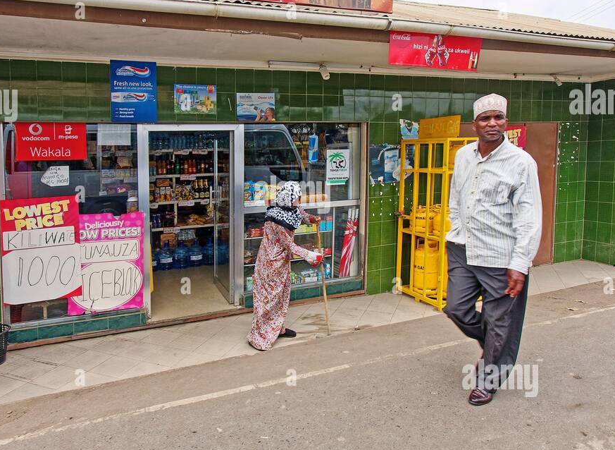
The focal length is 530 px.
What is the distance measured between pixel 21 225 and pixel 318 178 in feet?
11.1

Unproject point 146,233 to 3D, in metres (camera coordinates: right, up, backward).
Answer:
(-1.74, -0.10, -5.67)

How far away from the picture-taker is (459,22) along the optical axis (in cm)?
543

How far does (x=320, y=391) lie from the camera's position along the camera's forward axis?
3.89 m

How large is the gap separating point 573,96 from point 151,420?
7.69m

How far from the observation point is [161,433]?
10.9 feet

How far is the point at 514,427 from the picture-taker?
332 centimetres

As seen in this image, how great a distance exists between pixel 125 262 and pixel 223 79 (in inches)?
89.0

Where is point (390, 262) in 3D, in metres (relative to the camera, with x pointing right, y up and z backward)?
(1.09, -0.49, -7.02)

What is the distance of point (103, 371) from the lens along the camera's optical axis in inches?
186

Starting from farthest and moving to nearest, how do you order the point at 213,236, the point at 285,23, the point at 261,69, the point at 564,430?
the point at 213,236, the point at 261,69, the point at 285,23, the point at 564,430

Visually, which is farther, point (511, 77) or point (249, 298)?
point (511, 77)

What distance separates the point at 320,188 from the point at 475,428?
12.8 ft

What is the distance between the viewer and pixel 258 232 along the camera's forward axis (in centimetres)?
641

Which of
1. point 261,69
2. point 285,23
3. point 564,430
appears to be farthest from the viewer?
point 261,69

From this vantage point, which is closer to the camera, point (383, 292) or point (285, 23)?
point (285, 23)

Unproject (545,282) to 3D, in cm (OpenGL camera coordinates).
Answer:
(329, -80, -742)

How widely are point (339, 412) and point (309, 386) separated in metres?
0.50

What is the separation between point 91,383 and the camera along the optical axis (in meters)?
4.48

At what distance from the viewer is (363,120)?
21.8ft

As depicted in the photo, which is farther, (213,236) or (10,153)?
(213,236)

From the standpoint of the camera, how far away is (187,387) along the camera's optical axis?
4151mm

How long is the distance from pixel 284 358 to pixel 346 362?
59 cm
